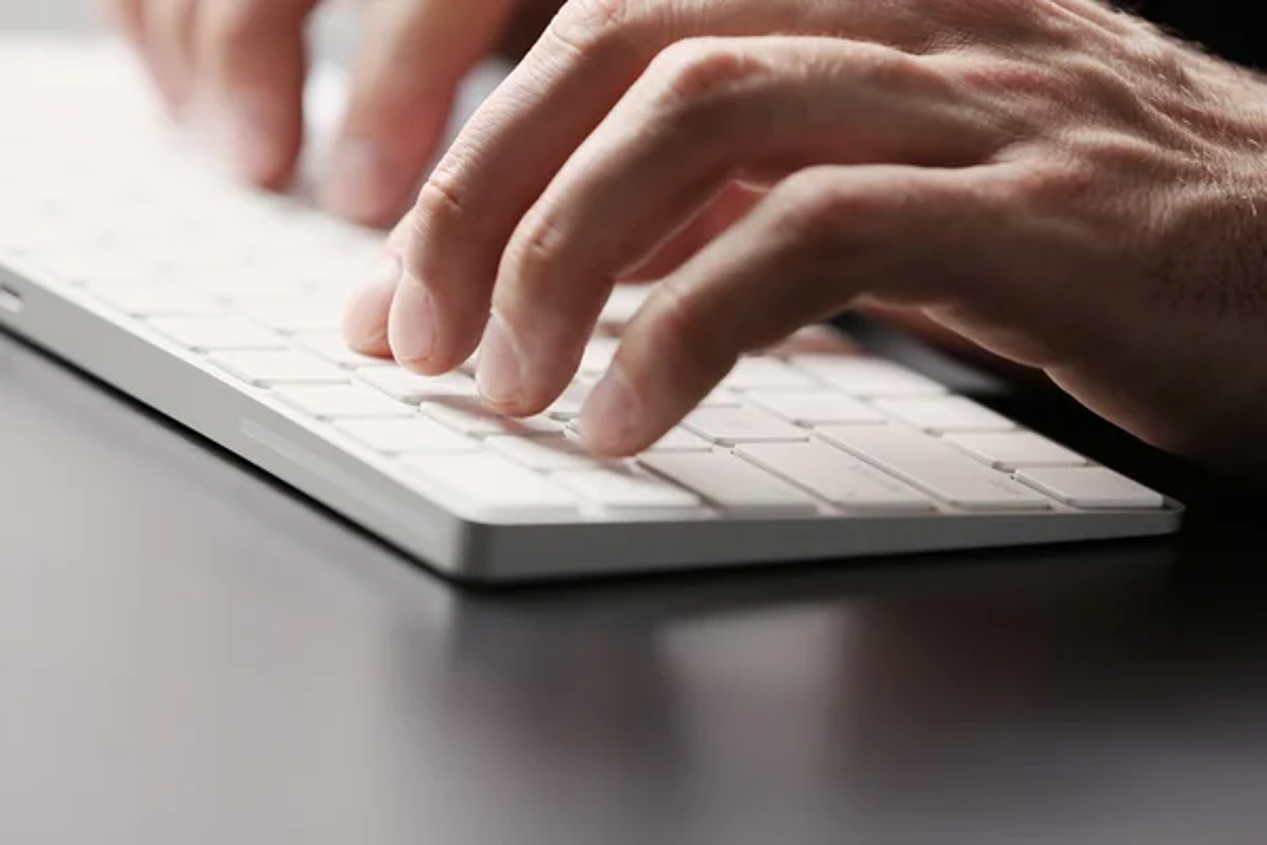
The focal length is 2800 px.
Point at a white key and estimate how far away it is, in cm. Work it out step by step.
Pixel: (936, 467)
Opposite edges: (818, 429), (1048, 508)
Span in pixels = √((1048 - 818)² + (508 - 429)²) = 243 px
Actual span ≈ 3.7 cm
Distance from the camera = focal length × actual span / span in pixels = 2800 × 3.7 / 243 = 42.6 cm
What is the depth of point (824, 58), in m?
0.411
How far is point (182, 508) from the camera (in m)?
0.393
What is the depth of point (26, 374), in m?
0.447
